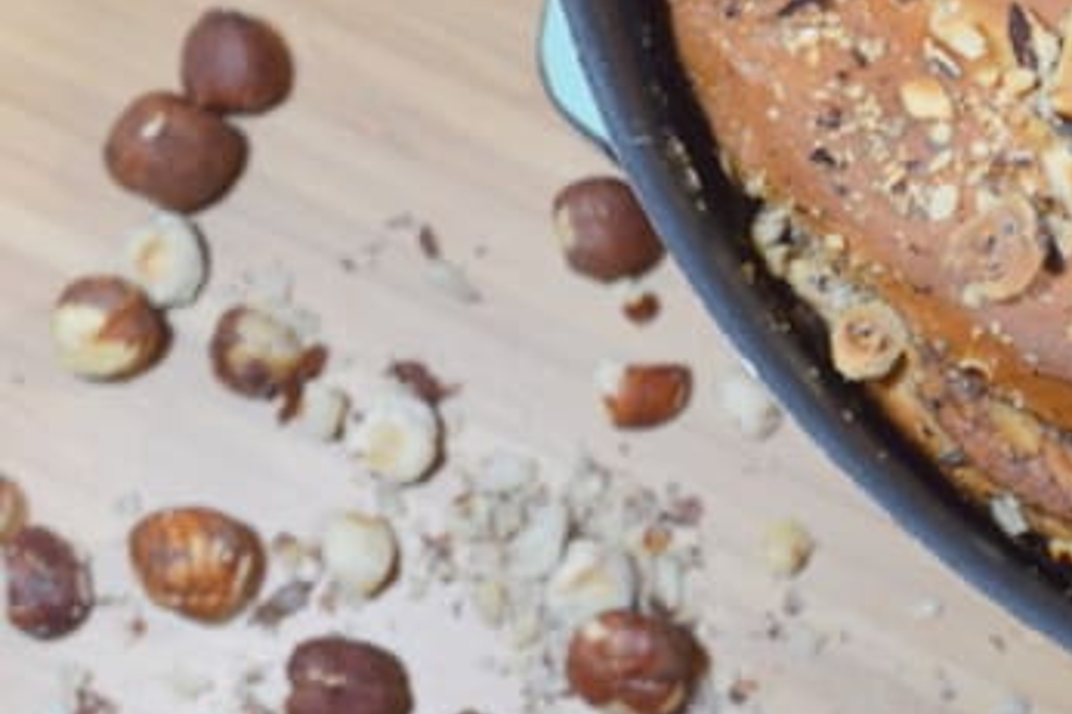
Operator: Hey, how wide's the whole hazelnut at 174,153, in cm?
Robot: 1.3 cm
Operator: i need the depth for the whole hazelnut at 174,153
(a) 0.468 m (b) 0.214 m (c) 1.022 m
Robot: (a) 0.468 m
